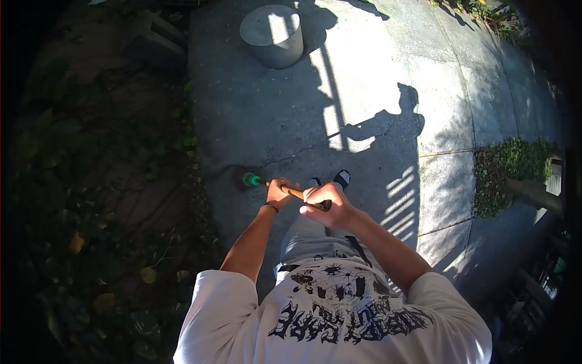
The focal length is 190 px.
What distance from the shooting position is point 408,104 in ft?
3.991

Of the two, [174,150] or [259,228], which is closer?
[259,228]

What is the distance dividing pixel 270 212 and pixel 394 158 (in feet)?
3.875

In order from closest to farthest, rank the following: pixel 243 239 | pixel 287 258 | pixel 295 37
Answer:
1. pixel 243 239
2. pixel 287 258
3. pixel 295 37

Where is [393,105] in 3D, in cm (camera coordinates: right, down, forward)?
(81.4, -64.1, 122.8)

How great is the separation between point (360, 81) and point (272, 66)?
0.690 meters

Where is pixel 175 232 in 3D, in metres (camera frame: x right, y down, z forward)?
(-0.858, 0.340, 1.152)

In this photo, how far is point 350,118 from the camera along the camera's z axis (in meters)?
1.292

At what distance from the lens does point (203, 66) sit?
1.268 m

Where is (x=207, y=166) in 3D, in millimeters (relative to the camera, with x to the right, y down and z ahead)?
(-738, -172, 1506)

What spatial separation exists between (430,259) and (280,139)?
205.0cm

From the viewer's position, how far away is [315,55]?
3.969 feet

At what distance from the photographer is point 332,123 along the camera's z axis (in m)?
1.302

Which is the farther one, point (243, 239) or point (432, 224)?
point (432, 224)

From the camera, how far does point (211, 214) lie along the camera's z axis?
159.8 cm

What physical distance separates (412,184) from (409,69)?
1113mm

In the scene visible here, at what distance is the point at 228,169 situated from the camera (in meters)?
1.453

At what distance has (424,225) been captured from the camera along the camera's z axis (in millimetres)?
1525

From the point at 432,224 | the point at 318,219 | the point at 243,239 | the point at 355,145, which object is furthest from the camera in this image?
the point at 432,224

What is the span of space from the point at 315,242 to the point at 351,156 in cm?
89.9

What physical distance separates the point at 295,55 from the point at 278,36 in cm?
25.7

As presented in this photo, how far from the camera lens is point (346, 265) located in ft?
1.227

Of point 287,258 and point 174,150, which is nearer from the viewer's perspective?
point 287,258
